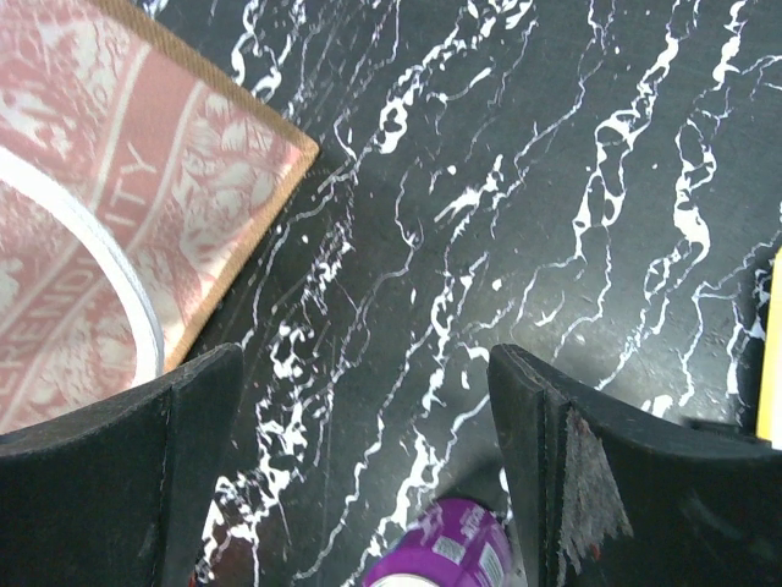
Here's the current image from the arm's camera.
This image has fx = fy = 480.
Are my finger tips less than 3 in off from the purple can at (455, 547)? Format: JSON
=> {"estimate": false}
